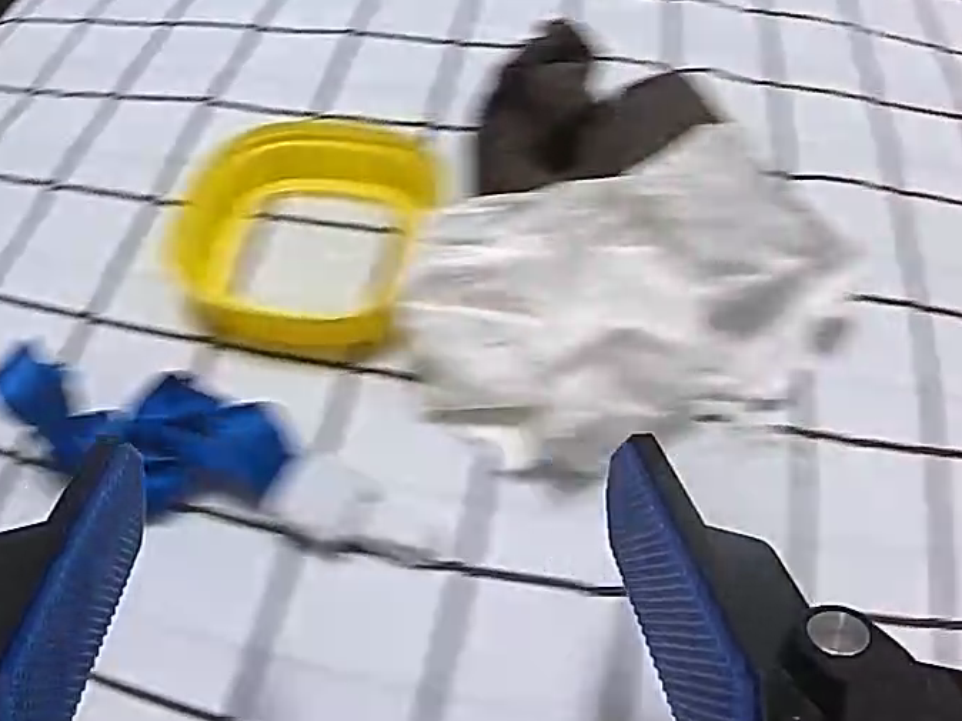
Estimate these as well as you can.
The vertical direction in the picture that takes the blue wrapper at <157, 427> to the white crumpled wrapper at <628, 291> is up.
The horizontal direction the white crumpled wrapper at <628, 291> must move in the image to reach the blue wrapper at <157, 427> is left.
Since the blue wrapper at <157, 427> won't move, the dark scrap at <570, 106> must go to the left in the image to meet it.
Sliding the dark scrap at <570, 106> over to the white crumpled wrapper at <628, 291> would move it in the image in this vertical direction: down.
